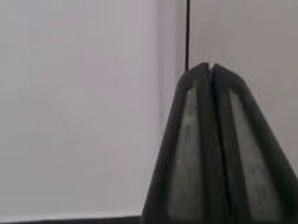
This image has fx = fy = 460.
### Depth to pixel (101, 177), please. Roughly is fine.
97 centimeters

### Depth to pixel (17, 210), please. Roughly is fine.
101 centimeters

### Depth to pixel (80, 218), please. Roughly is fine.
104 centimeters

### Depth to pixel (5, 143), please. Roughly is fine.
90 centimeters

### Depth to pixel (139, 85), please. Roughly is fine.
83 centimeters

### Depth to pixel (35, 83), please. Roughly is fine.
82 centimeters

